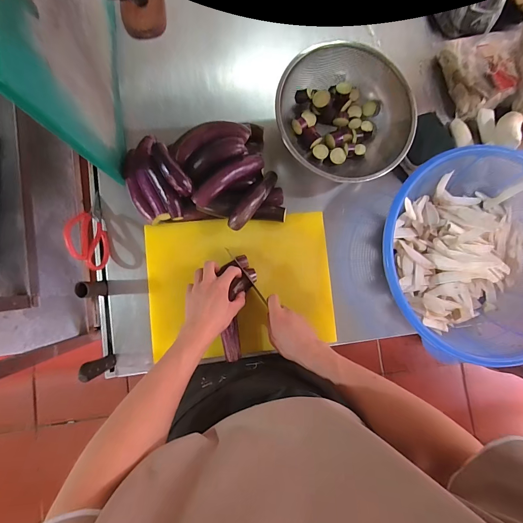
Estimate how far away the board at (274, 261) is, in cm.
67.4
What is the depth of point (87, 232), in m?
0.606
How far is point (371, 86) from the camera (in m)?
0.636
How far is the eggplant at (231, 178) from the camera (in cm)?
63.0
